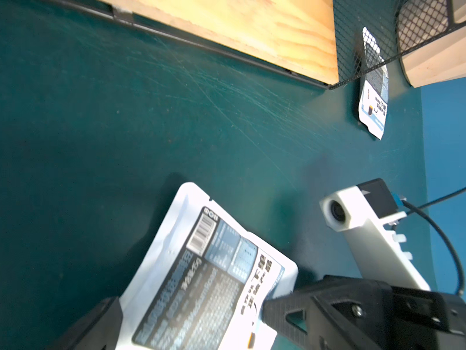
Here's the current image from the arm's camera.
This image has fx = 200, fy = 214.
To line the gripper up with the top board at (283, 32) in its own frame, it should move 2.3 inches to the right and 4.7 inches up.
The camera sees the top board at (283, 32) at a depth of 6.3 inches.
